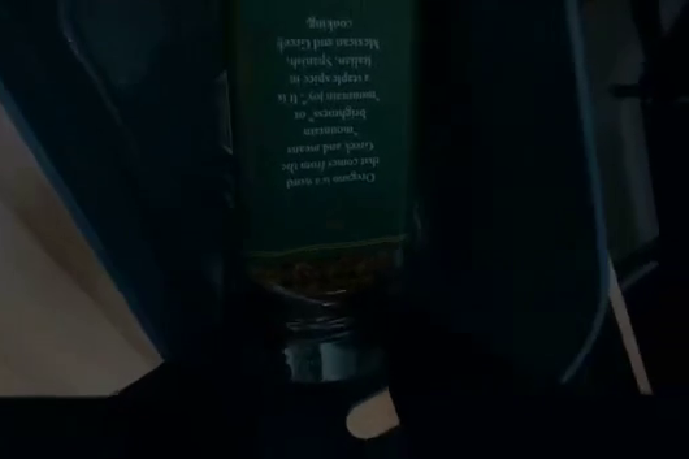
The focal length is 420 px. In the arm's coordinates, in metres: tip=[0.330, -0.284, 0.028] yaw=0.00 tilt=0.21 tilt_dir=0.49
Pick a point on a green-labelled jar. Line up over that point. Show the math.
Green-labelled jar: at (323, 143)
Spot straight below the gripper: (329, 307)
Error right in the image ≈ -0.006 m
Error up in the image ≈ 0.041 m
Image right, in the arm's axes = (cos(yaw), sin(yaw)) = (cos(0.00), sin(0.00)) = (1.000, 0.000)
Image up, in the arm's axes = (-sin(yaw), cos(yaw)) = (0.000, 1.000)
Move = error right × image right + error up × image up = -0.006 × (1.000, 0.000) + 0.041 × (0.000, 1.000) = (-0.006, 0.041) m
Goal = tip + move = (0.330, -0.284) + (-0.006, 0.041) = (0.324, -0.243) m
Distance to move = √((-0.006)² + 0.041²) = 0.041 m
Lined up already (within 0.02 m)? 0.041 ≥ 0.02, so no
